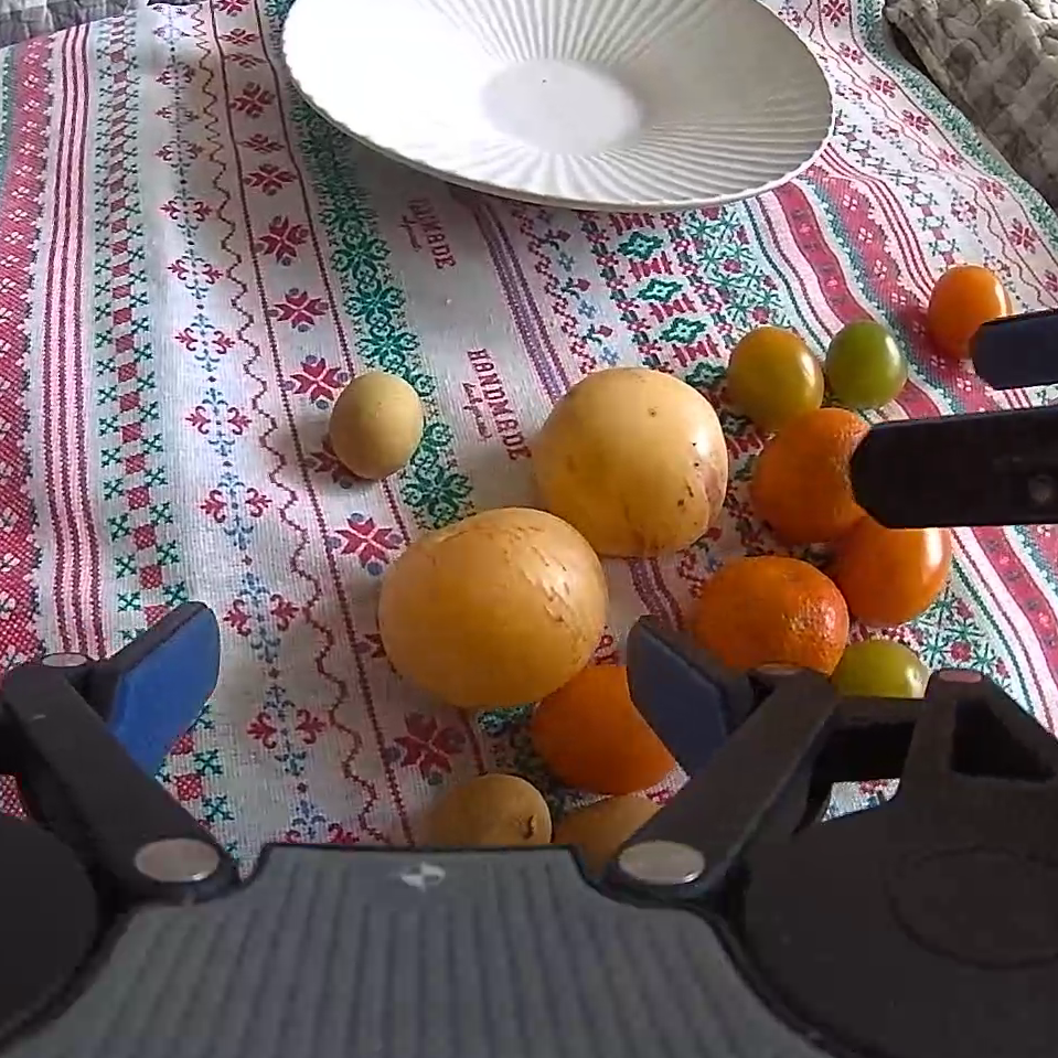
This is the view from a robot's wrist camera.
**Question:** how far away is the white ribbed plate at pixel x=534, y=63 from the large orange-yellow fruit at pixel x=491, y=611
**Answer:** roughly 10.3 inches

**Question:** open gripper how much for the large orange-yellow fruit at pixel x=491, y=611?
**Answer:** roughly 1.9 inches

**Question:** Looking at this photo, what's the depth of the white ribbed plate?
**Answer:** roughly 12.9 inches

